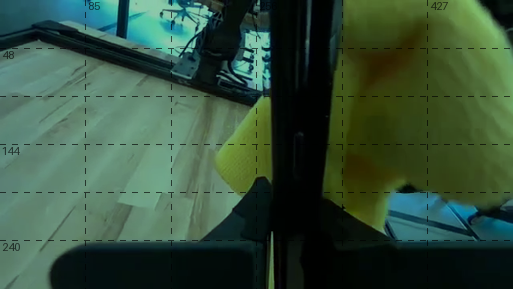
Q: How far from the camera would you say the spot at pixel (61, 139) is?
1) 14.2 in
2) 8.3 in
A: 1)
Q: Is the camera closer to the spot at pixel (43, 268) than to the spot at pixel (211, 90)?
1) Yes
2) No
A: 1)
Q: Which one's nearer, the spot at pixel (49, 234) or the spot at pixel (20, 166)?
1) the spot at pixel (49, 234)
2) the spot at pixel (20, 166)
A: 1)
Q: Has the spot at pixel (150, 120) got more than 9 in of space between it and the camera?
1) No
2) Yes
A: 2)
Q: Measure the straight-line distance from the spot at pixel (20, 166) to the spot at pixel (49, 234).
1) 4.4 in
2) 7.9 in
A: 1)
